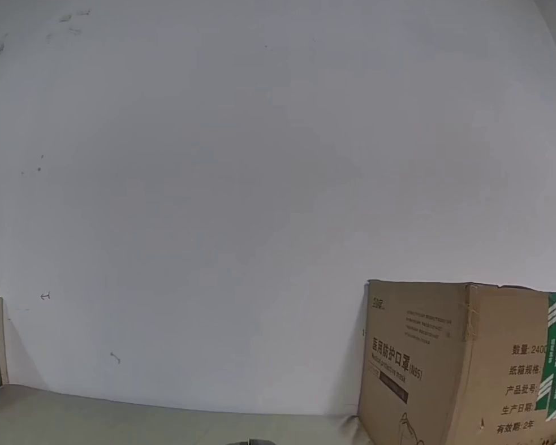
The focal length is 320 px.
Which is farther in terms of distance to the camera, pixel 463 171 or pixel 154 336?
pixel 463 171

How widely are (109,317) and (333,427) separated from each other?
2.952 feet

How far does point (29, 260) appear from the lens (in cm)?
107.1

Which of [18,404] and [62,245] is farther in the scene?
[62,245]

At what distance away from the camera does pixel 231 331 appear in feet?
3.471

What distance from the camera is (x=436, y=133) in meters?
1.226

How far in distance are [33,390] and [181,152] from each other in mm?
1133

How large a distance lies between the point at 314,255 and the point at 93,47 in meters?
1.401

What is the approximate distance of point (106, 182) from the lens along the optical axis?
1140mm

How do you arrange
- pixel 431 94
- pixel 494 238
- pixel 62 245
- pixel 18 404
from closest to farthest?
pixel 18 404 → pixel 62 245 → pixel 494 238 → pixel 431 94

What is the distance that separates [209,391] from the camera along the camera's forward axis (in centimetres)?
101.1

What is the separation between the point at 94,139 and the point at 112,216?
1.154ft

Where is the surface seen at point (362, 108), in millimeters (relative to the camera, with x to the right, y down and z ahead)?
(330, -461, 1228)

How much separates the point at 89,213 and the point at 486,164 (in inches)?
63.97

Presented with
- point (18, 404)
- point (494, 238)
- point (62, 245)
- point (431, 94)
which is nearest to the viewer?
point (18, 404)

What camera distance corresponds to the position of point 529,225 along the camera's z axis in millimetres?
1184

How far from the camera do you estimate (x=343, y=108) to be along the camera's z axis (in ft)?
4.017

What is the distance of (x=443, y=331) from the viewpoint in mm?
565

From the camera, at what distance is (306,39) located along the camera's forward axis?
50.55 inches

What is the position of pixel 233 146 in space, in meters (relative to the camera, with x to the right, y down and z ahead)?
(-0.159, -0.284, 1.178)

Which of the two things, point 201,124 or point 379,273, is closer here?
point 379,273

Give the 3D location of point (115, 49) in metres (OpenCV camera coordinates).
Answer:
(-0.706, -0.847, 1.260)

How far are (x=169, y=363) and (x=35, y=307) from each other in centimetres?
63.8
